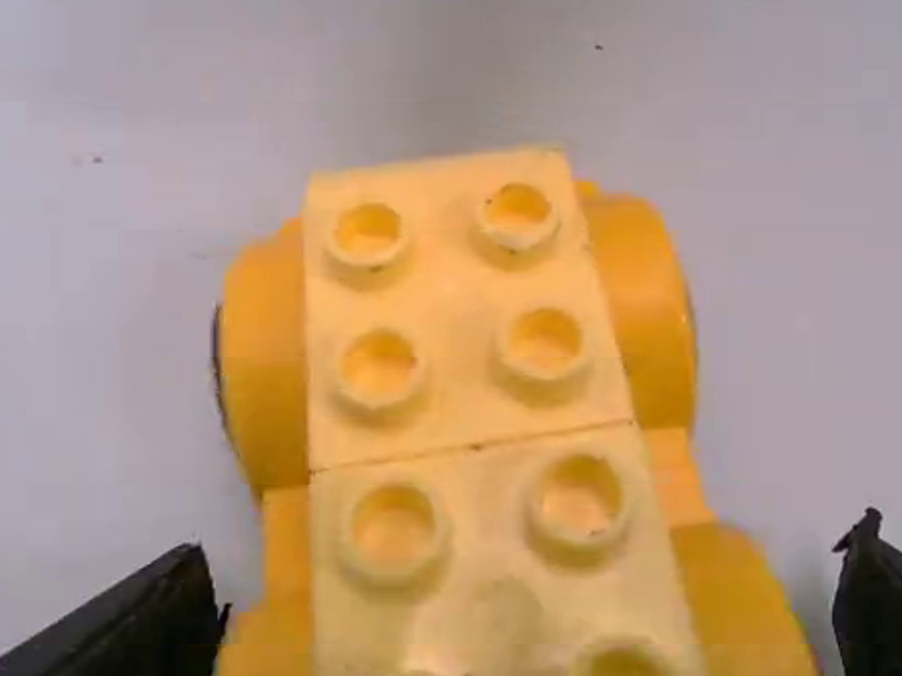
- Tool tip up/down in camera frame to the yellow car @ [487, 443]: Up
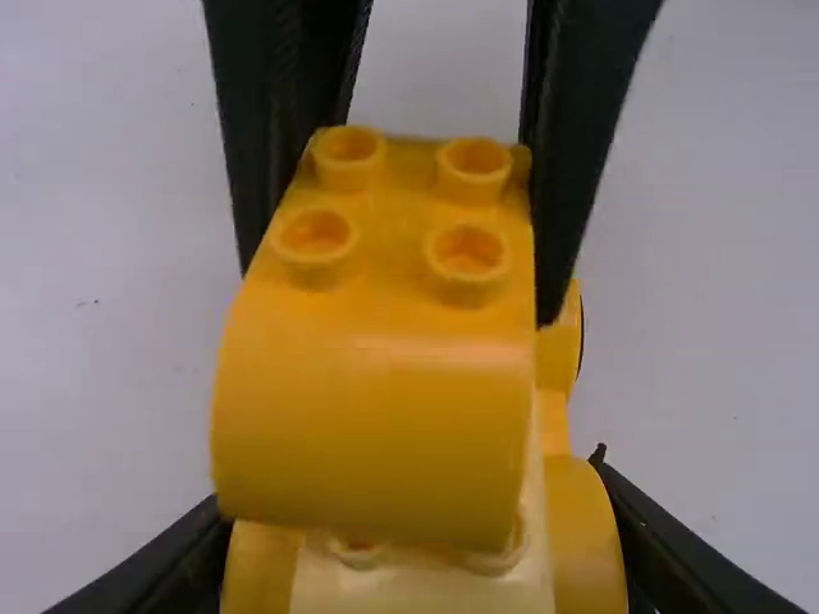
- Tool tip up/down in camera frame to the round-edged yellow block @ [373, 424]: Up
